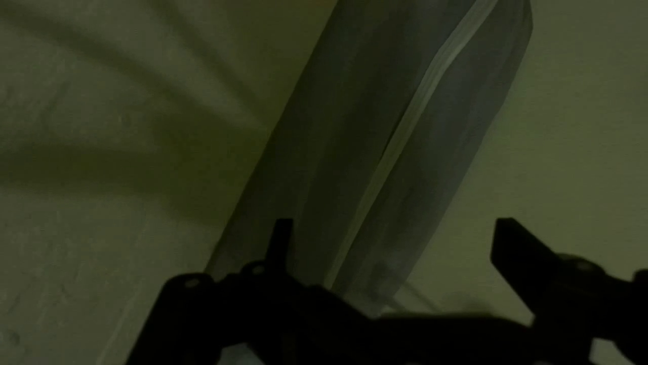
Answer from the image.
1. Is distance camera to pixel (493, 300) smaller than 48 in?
yes
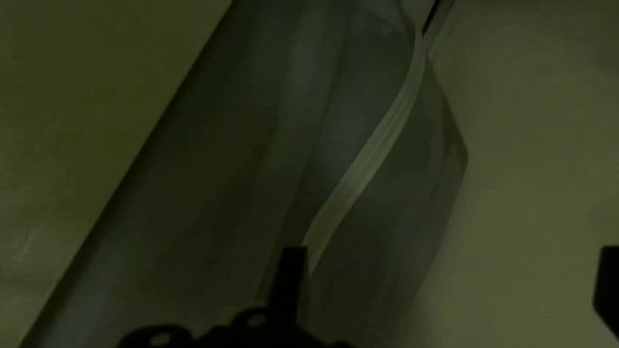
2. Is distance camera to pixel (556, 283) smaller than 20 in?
no
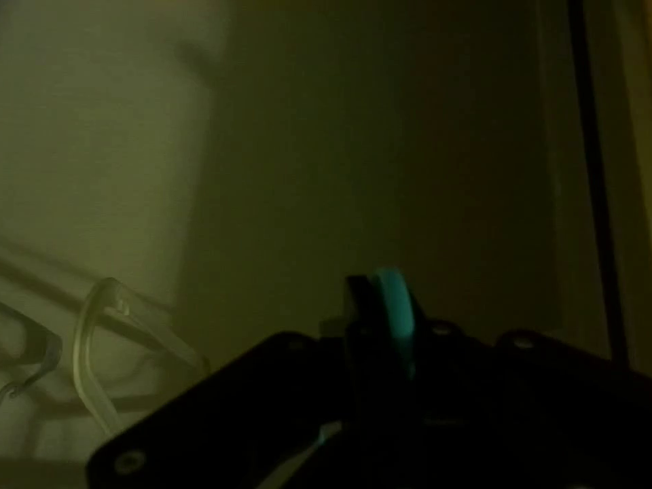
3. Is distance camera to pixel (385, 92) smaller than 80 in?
yes
